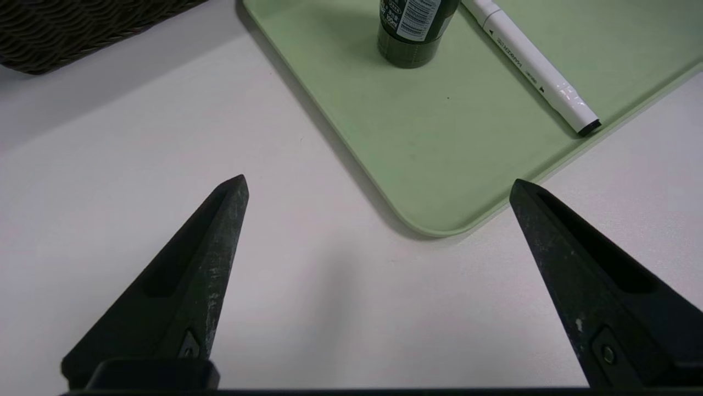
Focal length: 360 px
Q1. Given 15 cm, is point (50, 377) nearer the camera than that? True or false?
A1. False

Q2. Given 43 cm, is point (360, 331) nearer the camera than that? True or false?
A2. True

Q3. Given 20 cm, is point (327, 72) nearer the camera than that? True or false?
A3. False

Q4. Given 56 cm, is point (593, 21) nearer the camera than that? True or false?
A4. True

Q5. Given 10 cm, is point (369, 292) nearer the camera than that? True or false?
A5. False

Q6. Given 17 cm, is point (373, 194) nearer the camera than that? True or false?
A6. False

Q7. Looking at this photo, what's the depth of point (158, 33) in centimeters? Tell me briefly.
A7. Looks like 28.3 cm.

